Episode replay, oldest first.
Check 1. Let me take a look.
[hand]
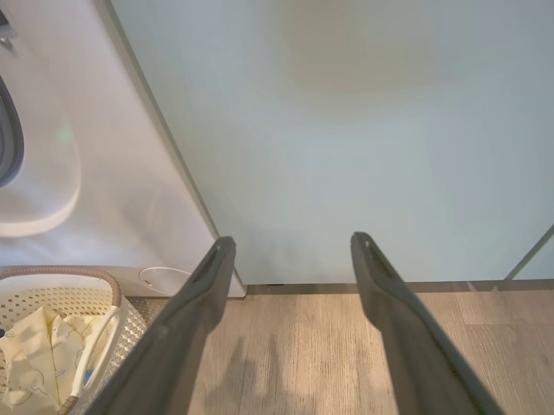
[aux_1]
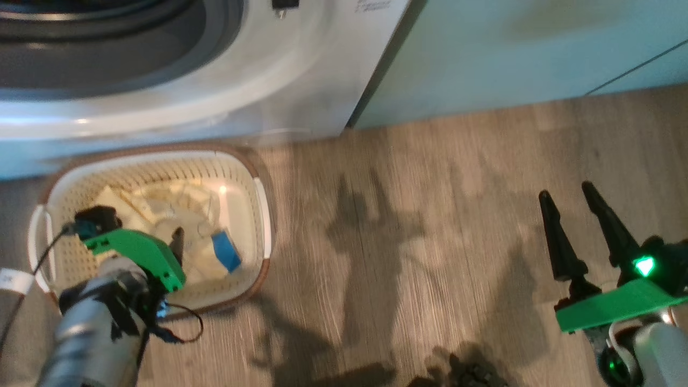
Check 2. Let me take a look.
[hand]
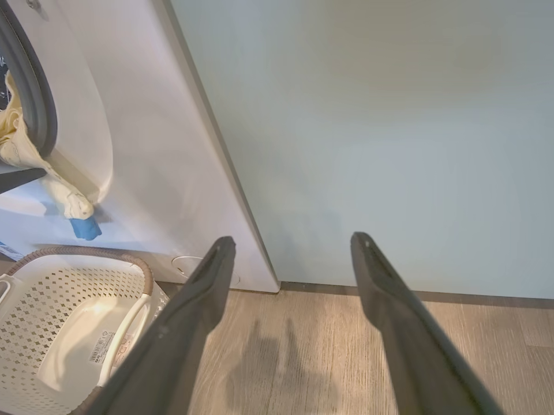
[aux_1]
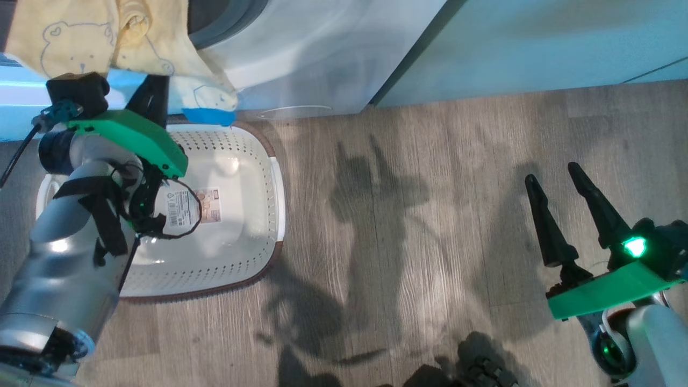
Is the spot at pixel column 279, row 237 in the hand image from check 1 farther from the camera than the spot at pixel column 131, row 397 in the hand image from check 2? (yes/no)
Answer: Yes
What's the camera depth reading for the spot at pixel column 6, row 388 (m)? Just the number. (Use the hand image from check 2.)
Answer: 0.45
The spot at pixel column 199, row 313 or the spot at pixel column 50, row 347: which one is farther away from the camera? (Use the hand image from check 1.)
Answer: spot at pixel column 50, row 347
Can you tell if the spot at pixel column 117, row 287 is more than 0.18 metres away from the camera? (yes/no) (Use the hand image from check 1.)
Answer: Yes
